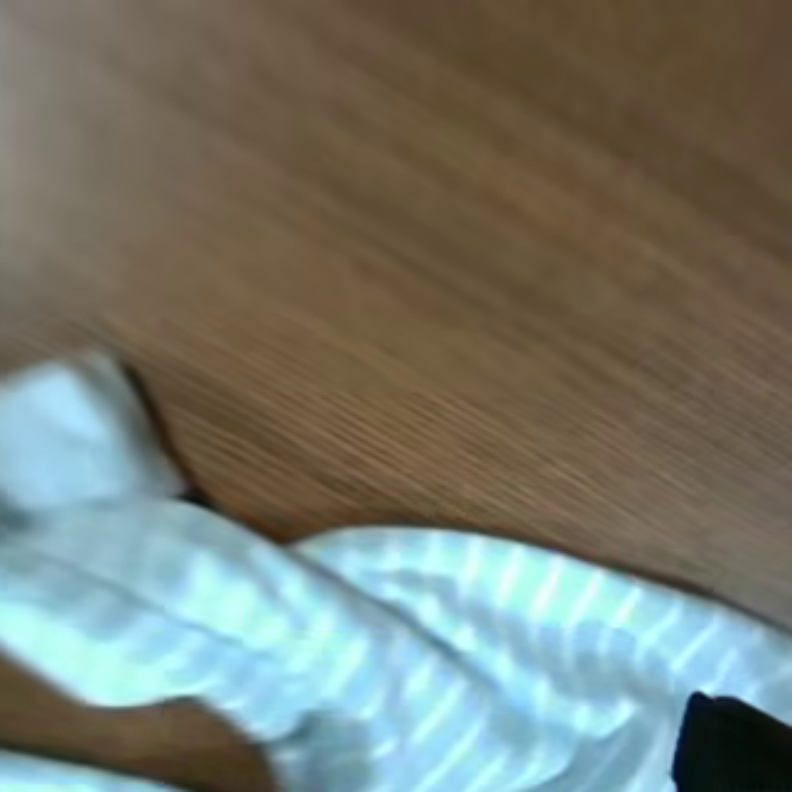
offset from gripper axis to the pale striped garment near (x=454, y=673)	3.3cm to the right; 5.8cm down
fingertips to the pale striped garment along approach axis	7.7cm
